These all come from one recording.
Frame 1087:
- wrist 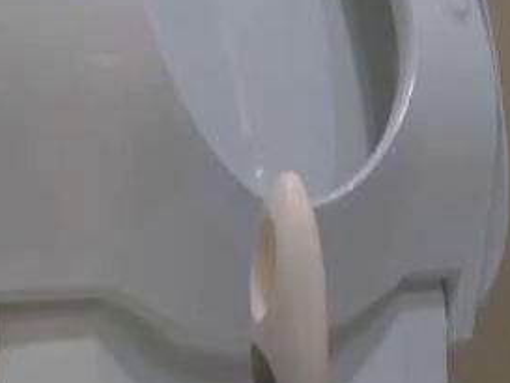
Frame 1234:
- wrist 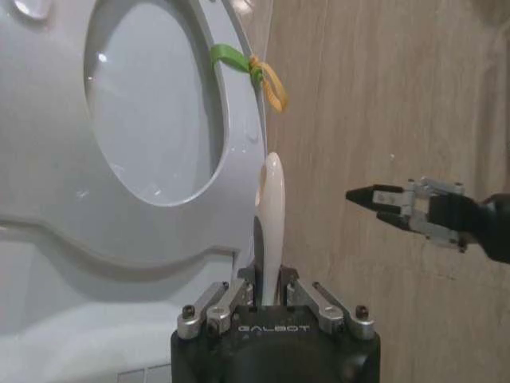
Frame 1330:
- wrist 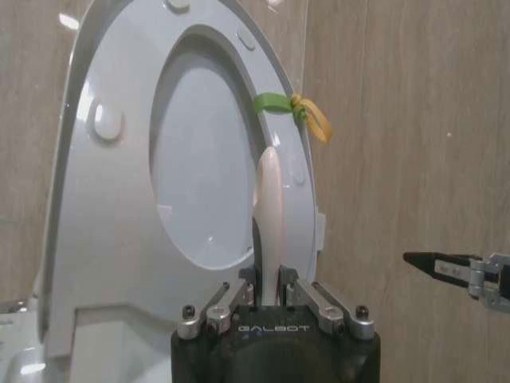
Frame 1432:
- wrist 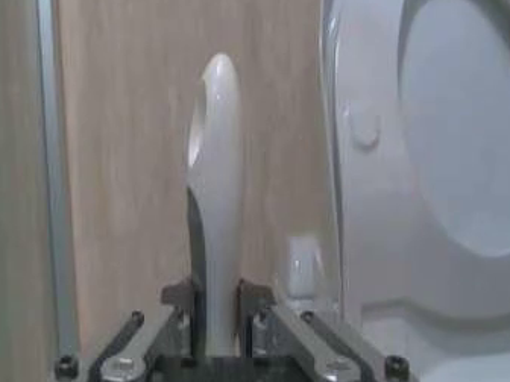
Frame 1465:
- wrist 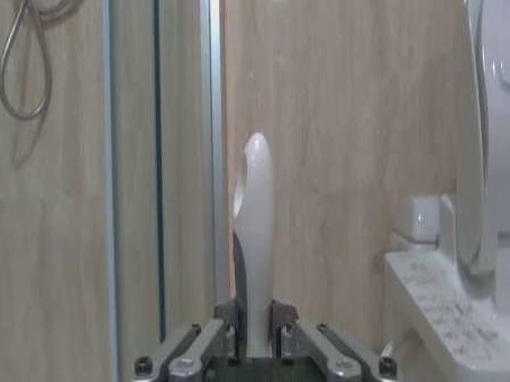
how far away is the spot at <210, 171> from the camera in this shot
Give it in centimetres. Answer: 85.7 cm.
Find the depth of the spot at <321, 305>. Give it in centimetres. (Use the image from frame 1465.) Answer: 85.6 cm.
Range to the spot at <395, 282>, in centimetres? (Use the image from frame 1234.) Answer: 61.1 cm.
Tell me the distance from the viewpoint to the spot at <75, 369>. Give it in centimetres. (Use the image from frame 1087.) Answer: 31.5 cm.
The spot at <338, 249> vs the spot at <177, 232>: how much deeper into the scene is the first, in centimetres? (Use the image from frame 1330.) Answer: 39.9 cm.
